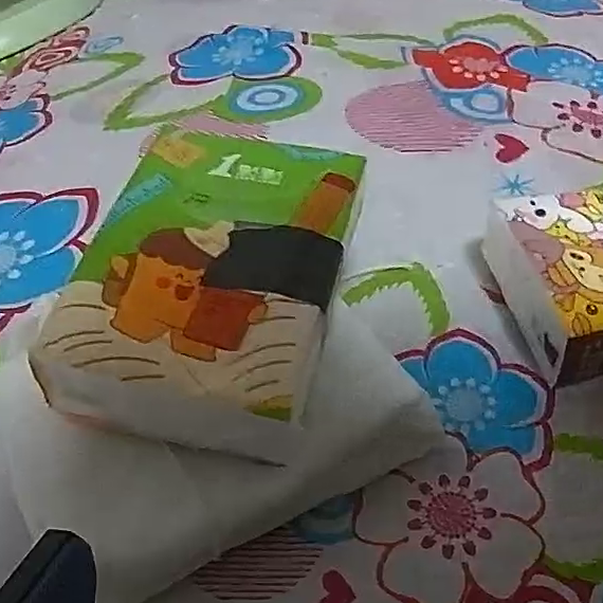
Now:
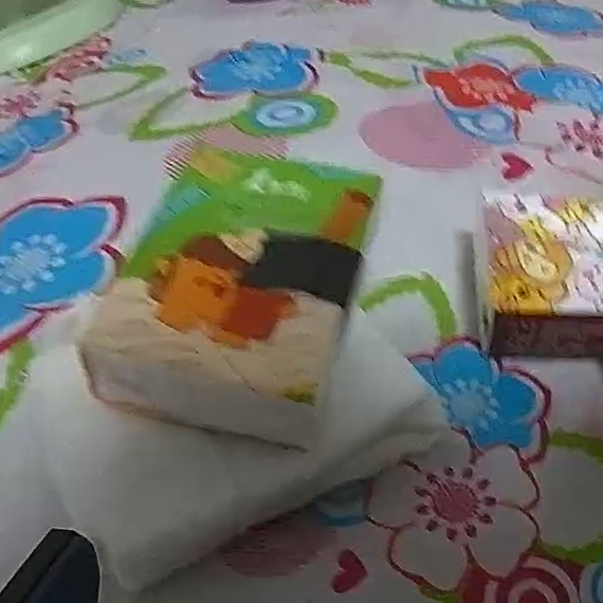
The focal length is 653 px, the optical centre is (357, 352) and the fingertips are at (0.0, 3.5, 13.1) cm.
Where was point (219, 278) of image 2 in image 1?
[182, 278]
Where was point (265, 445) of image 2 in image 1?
[237, 461]
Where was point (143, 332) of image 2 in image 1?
[97, 343]
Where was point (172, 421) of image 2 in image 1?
[135, 435]
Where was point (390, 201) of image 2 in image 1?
[375, 185]
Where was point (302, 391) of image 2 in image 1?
[274, 405]
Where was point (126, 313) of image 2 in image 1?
[79, 322]
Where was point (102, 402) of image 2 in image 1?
[60, 415]
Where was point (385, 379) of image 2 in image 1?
[372, 380]
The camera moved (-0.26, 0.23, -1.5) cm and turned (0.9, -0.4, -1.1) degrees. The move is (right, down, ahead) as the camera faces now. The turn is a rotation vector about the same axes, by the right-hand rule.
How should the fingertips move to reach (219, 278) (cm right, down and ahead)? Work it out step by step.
Same point in image 1: (182, 278)
Lens distortion: small
Without the rotation = (182, 278) rotated by (-0.9, 0.4, 1.1) degrees = (189, 285)
Disparity in x = 189 − 219 = -30 px
Pixels from centre = 189 − 357 = -168 px
Depth = (focal length × move right − pixels from centre × move ahead) ÷ disparity = (653 × (-0.26) − (-168) × (-1.5)) ÷ (-30) = (-169.78 − 252) ÷ (-30) = -421.78 ÷ (-30) = 14.1 cm
Right of the camera = (x − centre x) × depth ÷ focal length = (219 − 357) × 14.1 ÷ 653 = -3.0 cm
Down from the camera = (y − centre y) × depth ÷ focal length = (278 − 352) × 14.1 ÷ 653 = -1.6 cm
From the fingertips = (right, down, depth) − fingertips = (-3.0, -1.6, 14.1) − (0.0, 3.5, 13.1) = (-3.0, -5.1, 1.0) cm
If I closed now, would that point be between the fingertips? no
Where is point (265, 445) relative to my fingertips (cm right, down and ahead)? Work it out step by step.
Same point in image 1: (237, 461)
Lens distortion: small
Without the rotation = (237, 461) rotated by (-0.9, 0.4, 1.1) degrees = (239, 469)
Disparity in x = 239 − 265 = -26 px
Pixels from centre = 239 − 357 = -118 px
Depth = (focal length × move right − pixels from centre × move ahead) ÷ disparity = (653 × (-0.26) − (-118) × (-1.5)) ÷ (-26) = (-169.78 − 177) ÷ (-26) = -346.78 ÷ (-26) = 13.3 cm
Right of the camera = (x − centre x) × depth ÷ focal length = (265 − 357) × 13.3 ÷ 653 = -1.9 cm
Down from the camera = (y − centre y) × depth ÷ focal length = (445 − 352) × 13.3 ÷ 653 = 1.9 cm
From the fingertips = (right, down, depth) − fingertips = (-1.9, 1.9, 13.3) − (0.0, 3.5, 13.1) = (-1.9, -1.6, 0.2) cm
If I closed now, would that point be between the fingertips? maybe
